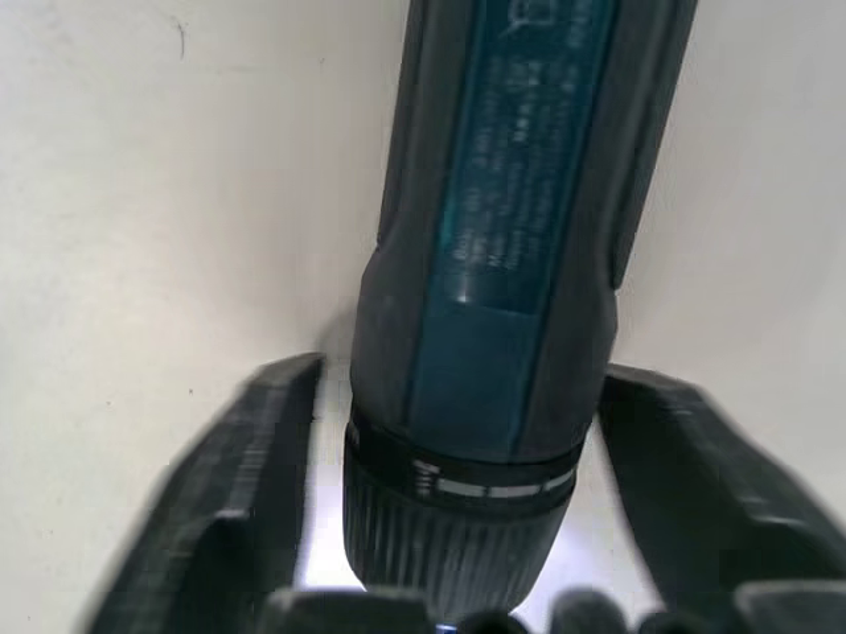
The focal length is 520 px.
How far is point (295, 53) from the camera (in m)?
0.079
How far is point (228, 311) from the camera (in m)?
0.096
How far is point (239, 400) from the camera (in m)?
0.074
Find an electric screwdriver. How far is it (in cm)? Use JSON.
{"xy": [533, 102], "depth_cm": 5.8}
